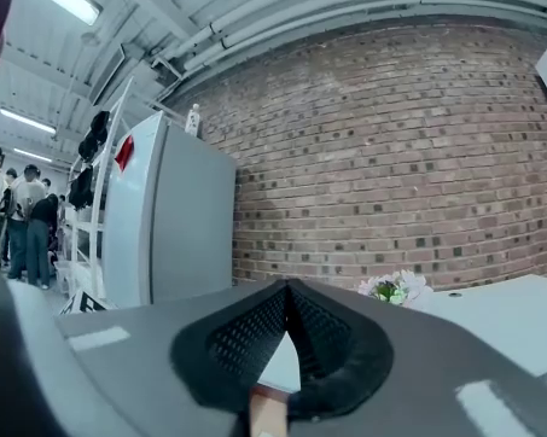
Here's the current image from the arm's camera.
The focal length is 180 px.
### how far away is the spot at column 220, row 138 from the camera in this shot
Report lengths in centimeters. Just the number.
126.7

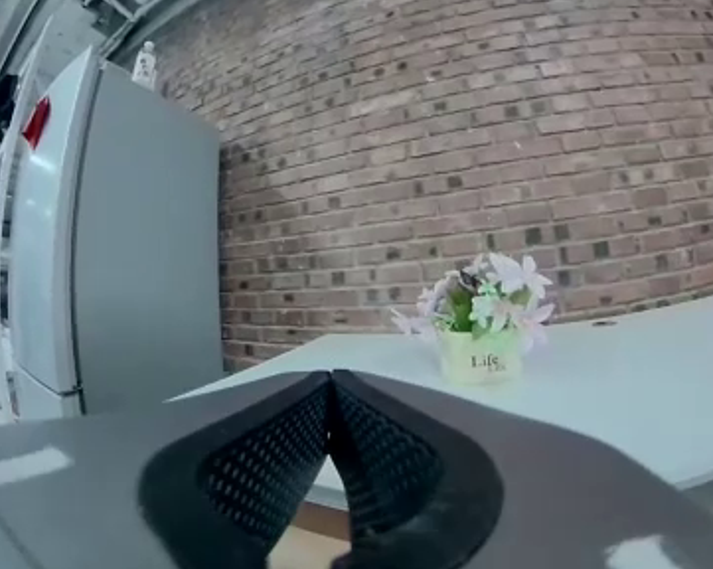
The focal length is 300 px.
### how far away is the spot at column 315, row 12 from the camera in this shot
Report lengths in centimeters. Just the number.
84.4

